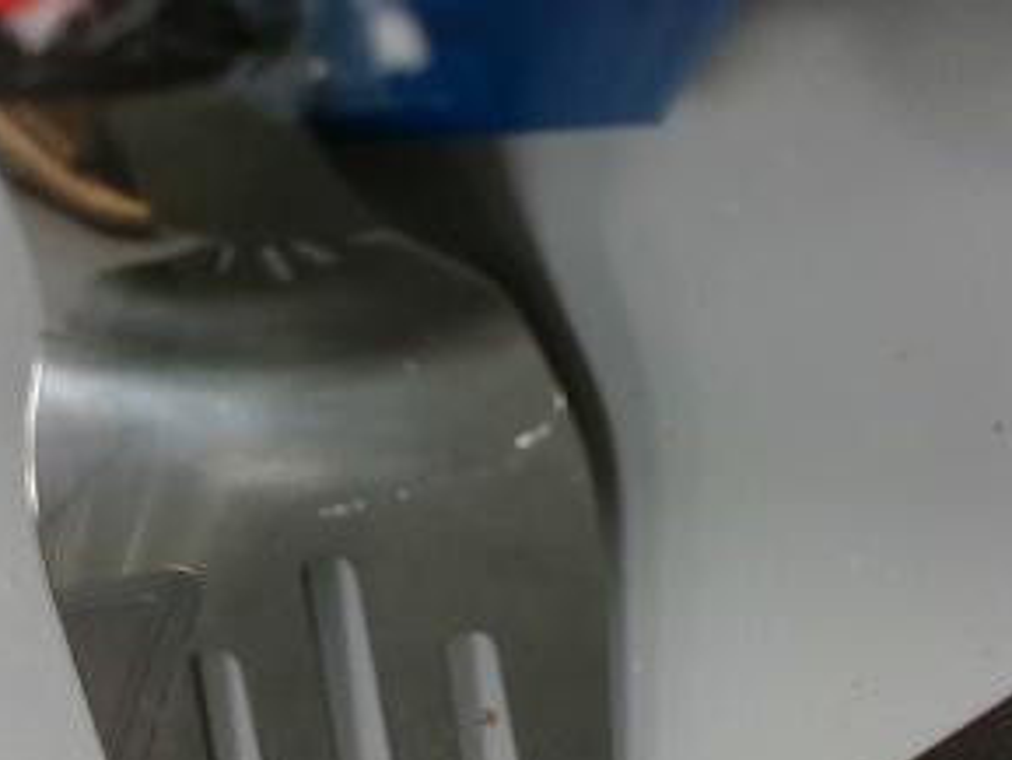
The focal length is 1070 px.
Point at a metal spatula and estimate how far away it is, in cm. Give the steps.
Location: (299, 411)
Edge pixels: (36, 465), (586, 465)
Apparent span = 586 - 36 = 550 px
Physical span ≈ 3.9 cm
Distance from the camera = focal length * physical span / apparent span = 1070 * 3.9 / 550 = 7.6 cm
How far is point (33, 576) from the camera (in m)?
0.087
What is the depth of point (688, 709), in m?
0.093
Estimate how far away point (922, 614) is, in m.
0.088
